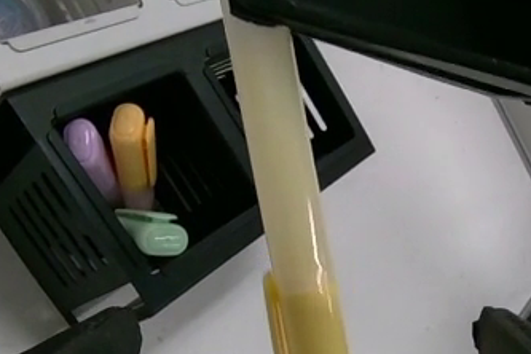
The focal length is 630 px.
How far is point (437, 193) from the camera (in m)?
0.652
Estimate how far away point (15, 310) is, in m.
0.350
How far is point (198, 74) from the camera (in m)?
0.312
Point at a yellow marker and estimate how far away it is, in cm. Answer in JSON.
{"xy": [133, 131], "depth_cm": 28.2}
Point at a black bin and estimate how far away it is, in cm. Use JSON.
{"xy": [16, 163], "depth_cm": 29.3}
